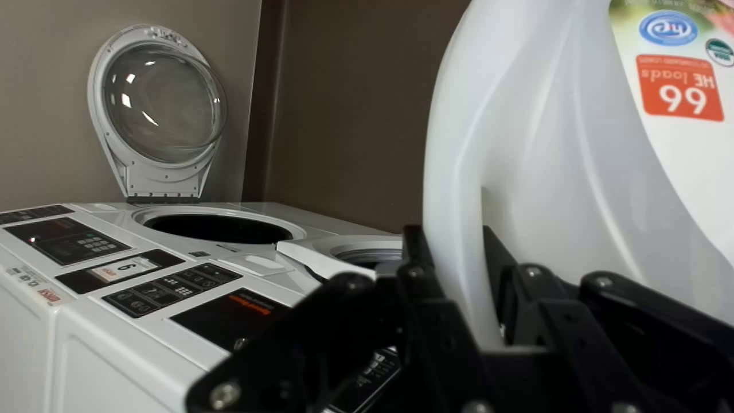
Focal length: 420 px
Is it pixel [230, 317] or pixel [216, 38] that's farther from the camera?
Pixel [216, 38].

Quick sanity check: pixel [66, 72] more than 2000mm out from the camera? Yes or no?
No.

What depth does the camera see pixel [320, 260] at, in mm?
820mm.

